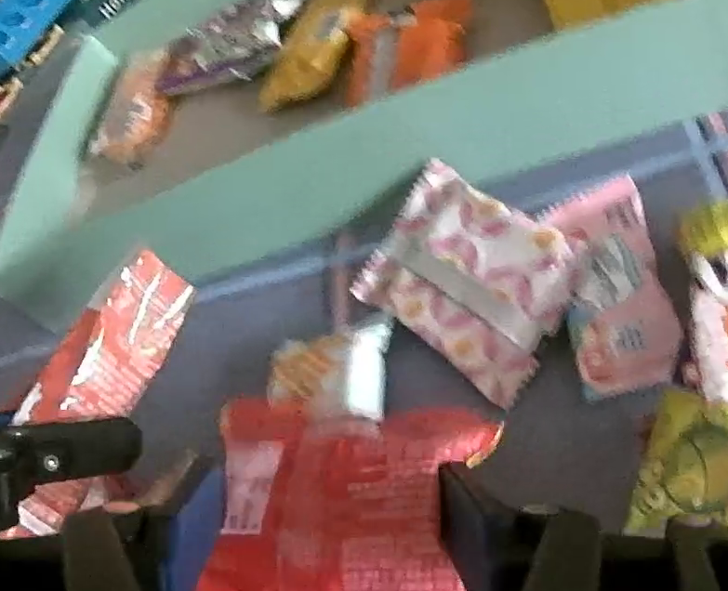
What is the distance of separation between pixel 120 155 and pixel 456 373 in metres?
0.277

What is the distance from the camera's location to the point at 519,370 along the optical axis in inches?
8.86

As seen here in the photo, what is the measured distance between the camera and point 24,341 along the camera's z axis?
15.28 inches

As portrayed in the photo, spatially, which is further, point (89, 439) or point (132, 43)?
point (132, 43)

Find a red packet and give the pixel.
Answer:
[350,515]

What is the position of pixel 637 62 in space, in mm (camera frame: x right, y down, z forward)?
(101, -85, 229)

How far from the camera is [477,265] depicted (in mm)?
245

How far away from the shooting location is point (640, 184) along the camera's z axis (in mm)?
246

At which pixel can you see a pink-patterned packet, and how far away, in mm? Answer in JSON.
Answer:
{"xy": [466, 273], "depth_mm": 246}

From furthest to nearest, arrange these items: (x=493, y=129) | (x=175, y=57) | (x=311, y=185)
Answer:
(x=175, y=57) > (x=311, y=185) > (x=493, y=129)

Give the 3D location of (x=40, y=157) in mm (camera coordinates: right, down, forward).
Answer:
(-205, -89, 401)

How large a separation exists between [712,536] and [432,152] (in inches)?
8.31

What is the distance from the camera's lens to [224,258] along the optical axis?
321mm

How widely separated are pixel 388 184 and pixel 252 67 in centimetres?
16.3

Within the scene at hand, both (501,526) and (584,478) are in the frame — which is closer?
(501,526)

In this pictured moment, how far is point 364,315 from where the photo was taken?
0.902 ft

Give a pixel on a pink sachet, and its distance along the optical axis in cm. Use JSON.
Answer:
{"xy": [620, 308], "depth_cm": 21.3}

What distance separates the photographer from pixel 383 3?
390 millimetres

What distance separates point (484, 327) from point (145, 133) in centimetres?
28.0

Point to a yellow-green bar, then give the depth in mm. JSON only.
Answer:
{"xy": [718, 366], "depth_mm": 165}

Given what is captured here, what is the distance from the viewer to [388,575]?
0.124m
